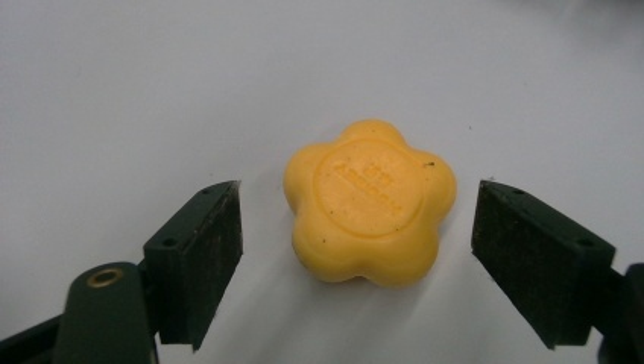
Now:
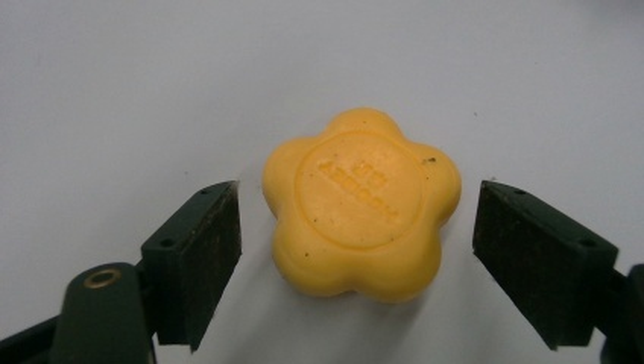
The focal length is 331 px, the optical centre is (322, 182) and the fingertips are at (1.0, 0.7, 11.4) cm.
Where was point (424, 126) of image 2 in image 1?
[425, 137]
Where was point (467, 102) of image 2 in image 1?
[463, 116]
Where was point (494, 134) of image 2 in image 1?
[487, 144]
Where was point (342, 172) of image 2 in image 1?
[354, 172]
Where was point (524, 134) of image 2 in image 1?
[515, 145]
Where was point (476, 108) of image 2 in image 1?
[471, 122]
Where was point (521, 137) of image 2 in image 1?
[512, 147]
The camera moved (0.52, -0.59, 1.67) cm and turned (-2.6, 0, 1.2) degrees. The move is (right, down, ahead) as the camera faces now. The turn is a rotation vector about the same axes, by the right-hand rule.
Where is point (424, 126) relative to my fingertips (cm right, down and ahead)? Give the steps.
In image 1: (425, 137)
Lens distortion: small
Without the rotation = (425, 137) rotated by (2.6, 0, -1.2) degrees = (425, 119)
Shift in y = 119 - 126 = -7 px, too small to triangulate
Estimated depth ≈ 14.6 cm
Right of the camera = (x - centre x) × depth / focal length = (424 - 322) × 14.6 / 331 = 4.5 cm
Down from the camera = (y - centre y) × depth / focal length = (126 - 182) × 14.6 / 331 = -2.5 cm
From the fingertips = (right, down, depth) - fingertips = (4.5, -2.5, 14.6) - (1.0, 0.7, 11.4) = (3.5, -3.2, 3.2) cm
Would closing now pinch that exact spot? no
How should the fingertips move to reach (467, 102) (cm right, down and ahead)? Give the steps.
In image 1: (463, 116)
Lens distortion: small
Without the rotation = (463, 116) rotated by (2.6, 0, -1.2) degrees = (463, 97)
Shift in y = 97 - 102 = -5 px, too small to triangulate
Estimated depth ≈ 15.1 cm
Right of the camera = (x - centre x) × depth / focal length = (467 - 322) × 15.1 / 331 = 6.6 cm
Down from the camera = (y - centre y) × depth / focal length = (102 - 182) × 15.1 / 331 = -3.6 cm
From the fingertips = (right, down, depth) - fingertips = (6.6, -3.6, 15.1) - (1.0, 0.7, 11.4) = (5.6, -4.3, 3.7) cm
Would closing now pinch that exact spot? no
